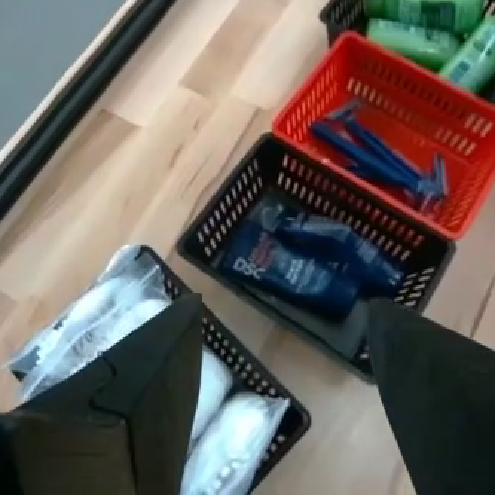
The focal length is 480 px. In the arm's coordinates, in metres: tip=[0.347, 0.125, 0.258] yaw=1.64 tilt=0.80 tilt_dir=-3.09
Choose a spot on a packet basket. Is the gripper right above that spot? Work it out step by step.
Packet basket: pixel (283, 391)
Going straight down, the gripper lands at: (256, 406)
Offset right in the picture: about 0.017 m
Offset up in the picture: about 0.009 m
Picture right, in the arm's axes = (cos(yaw), sin(yaw)) = (cos(1.64), sin(1.64)) = (-0.069, 0.998)
Picture up, in the arm's axes = (-sin(yaw), cos(yaw)) = (-0.998, -0.069)
Move = offset right * picture right + offset up * picture up = 0.017 * (-0.069, 0.998) + 0.009 * (-0.998, -0.069) = (-0.010, 0.016) m
New position = tip + move = (0.347, 0.125) + (-0.010, 0.016) = (0.337, 0.141) m
Distance to move = sqrt((-0.010)^2 + 0.016^2) = 0.019 m
Lined up (within 0.02 m)? 0.019 < 0.02, so yes
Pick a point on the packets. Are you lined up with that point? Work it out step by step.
Packets: pixel (115, 317)
Going straight down, the gripper lands at: (256, 406)
Offset right in the picture: about -0.085 m
Offset up in the picture: about 0.049 m
Picture right, in the arm's axes = (cos(yaw), sin(yaw)) = (cos(1.64), sin(1.64)) = (-0.069, 0.998)
Picture up, in the arm's axes = (-sin(yaw), cos(yaw)) = (-0.998, -0.069)
Move = offset right * picture right + offset up * picture up = -0.085 * (-0.069, 0.998) + 0.049 * (-0.998, -0.069) = (-0.043, -0.088) m
New position = tip + move = (0.347, 0.125) + (-0.043, -0.088) = (0.304, 0.037) m
Distance to move = sqrt((-0.043)^2 + (-0.088)^2) = 0.098 m
Lined up (within 0.02 m)? 0.098 >= 0.02, so no
